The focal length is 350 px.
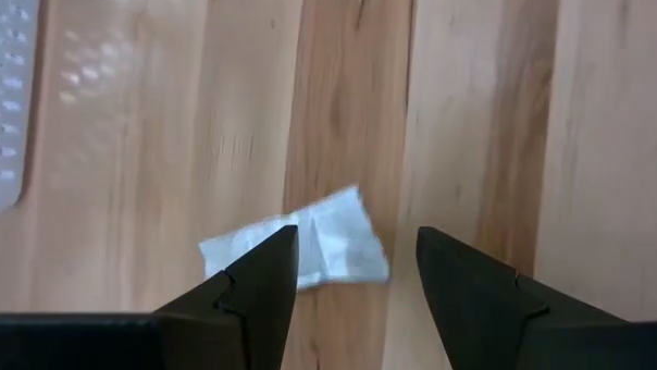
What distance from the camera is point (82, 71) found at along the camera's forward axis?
0.171 metres

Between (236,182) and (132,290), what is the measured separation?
70 mm

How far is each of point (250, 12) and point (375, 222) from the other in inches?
3.93

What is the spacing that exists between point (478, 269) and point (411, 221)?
0.154ft

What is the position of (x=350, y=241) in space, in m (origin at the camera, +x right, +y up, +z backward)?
(0.008, -0.020, -0.125)

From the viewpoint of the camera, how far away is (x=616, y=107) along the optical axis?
10.7 centimetres

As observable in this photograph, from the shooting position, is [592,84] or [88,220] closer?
[592,84]

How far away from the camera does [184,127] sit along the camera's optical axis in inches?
5.97

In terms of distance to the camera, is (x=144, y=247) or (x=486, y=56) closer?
(x=486, y=56)

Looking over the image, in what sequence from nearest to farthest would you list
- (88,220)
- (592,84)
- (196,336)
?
1. (196,336)
2. (592,84)
3. (88,220)

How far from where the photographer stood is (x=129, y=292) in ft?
0.509

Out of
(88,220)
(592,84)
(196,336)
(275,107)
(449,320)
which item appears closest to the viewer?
(196,336)

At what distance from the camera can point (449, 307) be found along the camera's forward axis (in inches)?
3.30

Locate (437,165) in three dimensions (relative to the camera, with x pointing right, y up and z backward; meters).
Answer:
(0.037, 0.006, -0.121)

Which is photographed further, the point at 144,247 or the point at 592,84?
the point at 144,247

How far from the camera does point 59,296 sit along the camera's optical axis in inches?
6.58

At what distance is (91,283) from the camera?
0.162 meters

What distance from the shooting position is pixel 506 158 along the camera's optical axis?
115 mm

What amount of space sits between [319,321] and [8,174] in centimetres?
16.6

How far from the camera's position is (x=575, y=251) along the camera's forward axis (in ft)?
0.354

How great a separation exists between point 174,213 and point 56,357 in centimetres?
12.2

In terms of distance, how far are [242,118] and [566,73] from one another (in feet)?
0.379

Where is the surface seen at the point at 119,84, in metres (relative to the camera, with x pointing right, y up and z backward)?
(-0.098, 0.047, -0.163)
